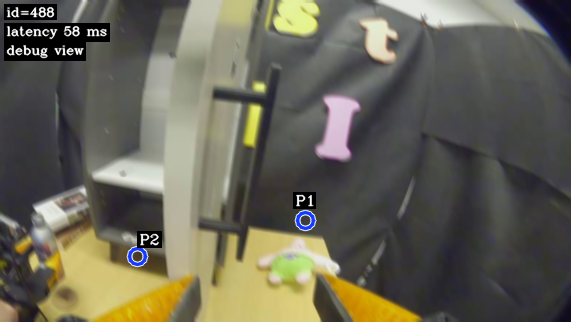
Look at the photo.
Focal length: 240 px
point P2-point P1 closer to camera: point P2
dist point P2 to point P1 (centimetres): 73.6
